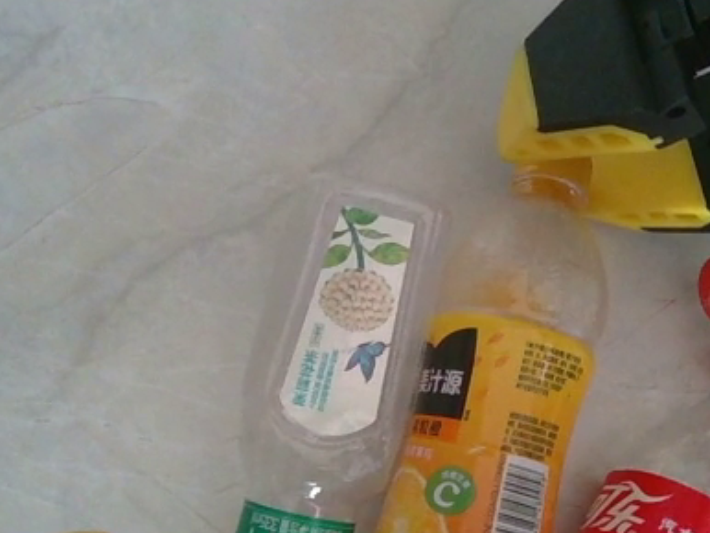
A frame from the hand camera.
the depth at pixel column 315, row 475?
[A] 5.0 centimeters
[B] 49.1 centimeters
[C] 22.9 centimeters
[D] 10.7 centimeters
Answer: C
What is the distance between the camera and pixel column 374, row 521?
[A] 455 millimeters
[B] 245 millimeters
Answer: B
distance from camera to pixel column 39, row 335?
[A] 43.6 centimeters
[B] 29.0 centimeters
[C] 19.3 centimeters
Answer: B
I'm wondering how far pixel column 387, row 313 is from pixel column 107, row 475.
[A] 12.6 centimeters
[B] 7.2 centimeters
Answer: A
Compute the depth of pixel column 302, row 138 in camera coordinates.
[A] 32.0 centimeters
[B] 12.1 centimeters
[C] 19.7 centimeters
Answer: A
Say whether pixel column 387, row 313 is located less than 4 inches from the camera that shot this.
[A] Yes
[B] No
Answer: B
